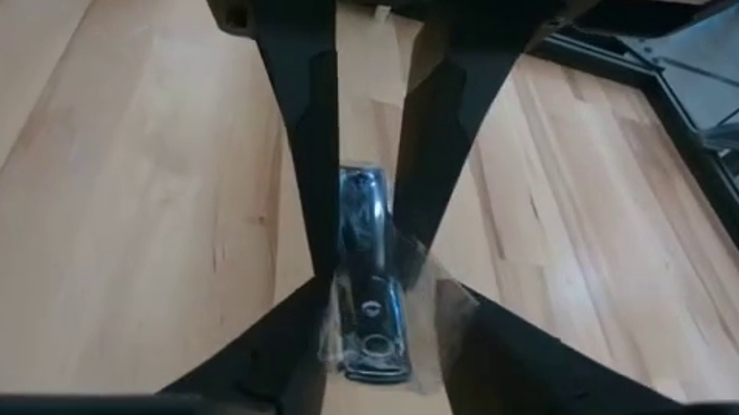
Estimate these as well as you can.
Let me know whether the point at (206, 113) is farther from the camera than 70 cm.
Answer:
no
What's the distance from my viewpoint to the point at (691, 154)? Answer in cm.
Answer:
48.6 cm
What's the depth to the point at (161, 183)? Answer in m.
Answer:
0.263 m
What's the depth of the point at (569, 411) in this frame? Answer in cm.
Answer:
6.4 cm
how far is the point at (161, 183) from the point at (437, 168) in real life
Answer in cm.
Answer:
19.5 cm
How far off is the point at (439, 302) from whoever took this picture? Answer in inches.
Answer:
3.8 in
